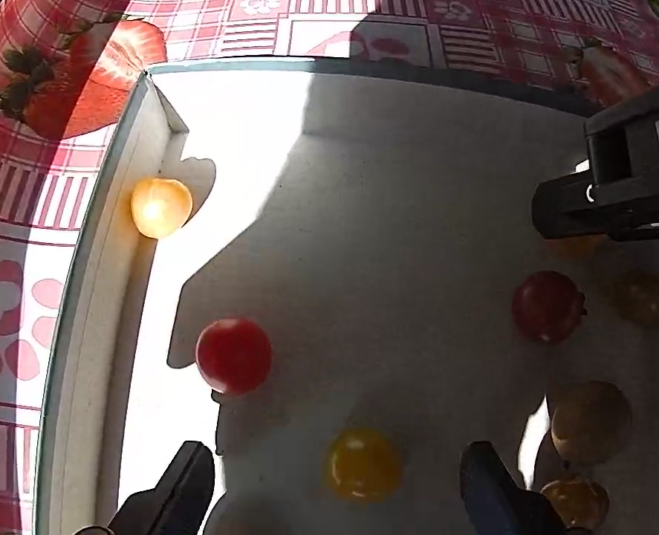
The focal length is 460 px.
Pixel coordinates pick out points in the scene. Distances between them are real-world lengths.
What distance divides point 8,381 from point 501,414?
16.8 cm

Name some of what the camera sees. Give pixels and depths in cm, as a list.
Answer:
- white tray (87,342): 12.0 cm
- yellow tomato (363,464): 11.2 cm
- red tomato (233,354): 11.9 cm

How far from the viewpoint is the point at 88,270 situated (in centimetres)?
12.1

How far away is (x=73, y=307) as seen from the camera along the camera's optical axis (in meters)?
0.113

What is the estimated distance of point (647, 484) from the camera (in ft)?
0.390

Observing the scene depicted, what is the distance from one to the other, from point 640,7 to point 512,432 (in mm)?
306

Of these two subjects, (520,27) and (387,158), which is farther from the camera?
(520,27)

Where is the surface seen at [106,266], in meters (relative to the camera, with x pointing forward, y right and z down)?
(0.132, -0.069, -0.002)

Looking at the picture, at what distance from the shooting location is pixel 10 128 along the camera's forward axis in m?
0.151

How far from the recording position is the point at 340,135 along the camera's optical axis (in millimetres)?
167

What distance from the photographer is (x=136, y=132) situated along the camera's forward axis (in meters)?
0.141

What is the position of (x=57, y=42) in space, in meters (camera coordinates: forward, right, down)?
(0.174, -0.129, -0.113)

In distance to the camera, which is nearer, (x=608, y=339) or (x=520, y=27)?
(x=608, y=339)

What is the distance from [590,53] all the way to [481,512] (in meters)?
0.232

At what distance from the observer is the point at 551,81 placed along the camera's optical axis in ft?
0.625

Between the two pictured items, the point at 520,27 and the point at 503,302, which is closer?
the point at 503,302

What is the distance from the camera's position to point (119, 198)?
0.446ft

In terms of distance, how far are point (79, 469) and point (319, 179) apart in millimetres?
124
